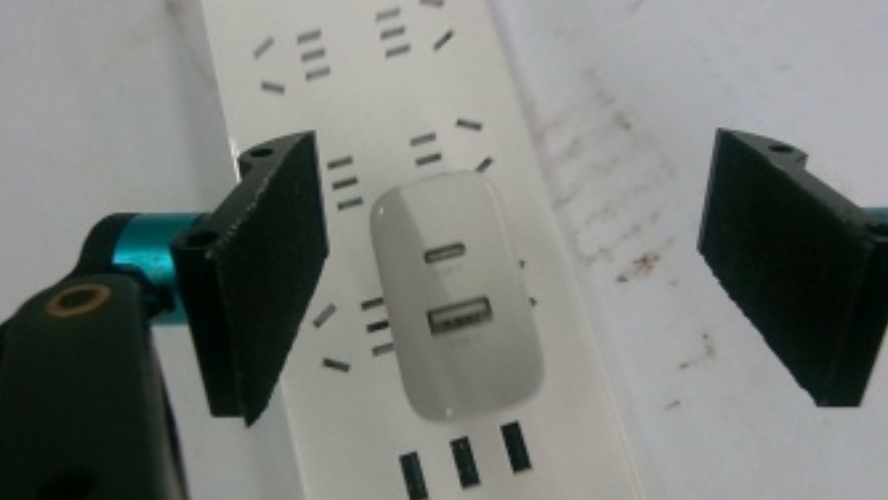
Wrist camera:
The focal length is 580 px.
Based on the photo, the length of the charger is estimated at 6.6 cm.
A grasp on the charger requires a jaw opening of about 3.7 cm.
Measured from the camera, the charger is 15.8 cm away.
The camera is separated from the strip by 17.8 cm.
